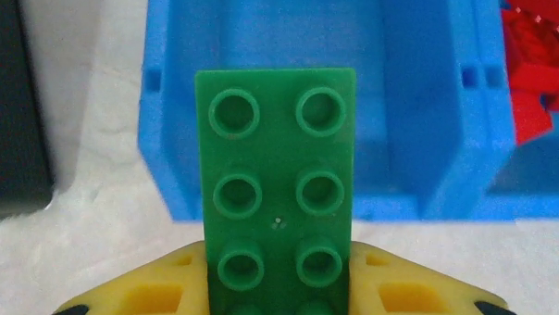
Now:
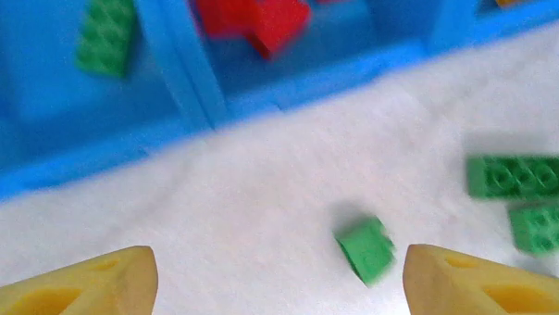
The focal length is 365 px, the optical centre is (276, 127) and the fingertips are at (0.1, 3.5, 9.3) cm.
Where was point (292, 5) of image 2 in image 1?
[540, 112]
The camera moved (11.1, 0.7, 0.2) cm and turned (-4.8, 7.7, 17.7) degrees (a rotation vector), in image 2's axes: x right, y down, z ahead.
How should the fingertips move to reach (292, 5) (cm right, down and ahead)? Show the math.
In image 1: (540, 112)
Lens distortion: small
With the camera's turn undone = (540, 112) rotated by (4.8, -7.7, -17.7) degrees = (456, 17)
Parallax in x = 456 - 292 = 164 px
Pixels from centre = 456 - 276 = 180 px
Depth = (focal length * move right - pixels from centre * move ahead) / parallax = (365 * 11.1 - 180 * 0.2) / 164 = (4051.5 - 36) / 164 = 4015.5 / 164 = 24.5 cm
Right of the camera = (x - centre x) * depth / focal length = (292 - 276) * 24.5 / 365 = 1.1 cm
Down from the camera = (y - centre y) * depth / focal length = (5 - 127) * 24.5 / 365 = -8.2 cm
Offset = (right, down, depth) - fingertips = (1.1, -8.2, 24.5) - (0.1, 3.5, 9.3) = (1.0, -11.7, 15.2) cm
Would closing now pinch that exact spot? no
